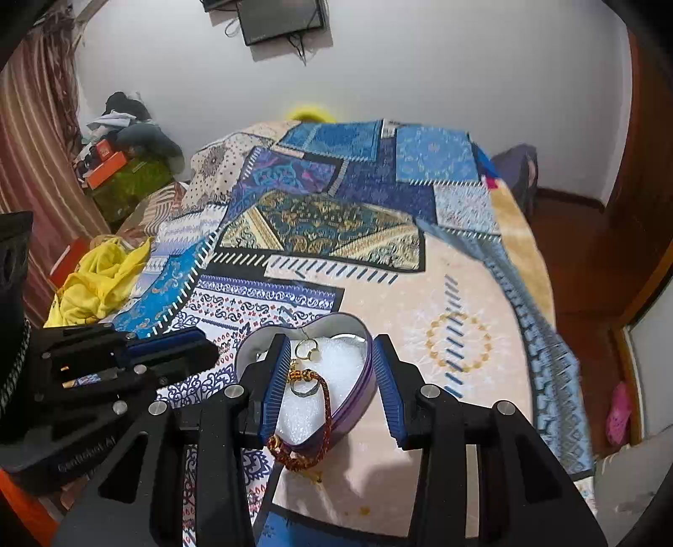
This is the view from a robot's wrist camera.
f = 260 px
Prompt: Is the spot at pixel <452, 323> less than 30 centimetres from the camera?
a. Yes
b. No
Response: a

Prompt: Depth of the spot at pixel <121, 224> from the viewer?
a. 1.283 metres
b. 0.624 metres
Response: a

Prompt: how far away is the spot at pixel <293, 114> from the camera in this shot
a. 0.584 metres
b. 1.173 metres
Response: b

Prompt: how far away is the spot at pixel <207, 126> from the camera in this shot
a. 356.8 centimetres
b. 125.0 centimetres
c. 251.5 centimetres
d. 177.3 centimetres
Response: b

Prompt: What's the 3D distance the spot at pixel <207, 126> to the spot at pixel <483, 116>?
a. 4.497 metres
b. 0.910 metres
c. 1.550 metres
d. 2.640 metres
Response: c

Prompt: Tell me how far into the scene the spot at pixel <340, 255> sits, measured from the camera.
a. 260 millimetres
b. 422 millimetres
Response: a

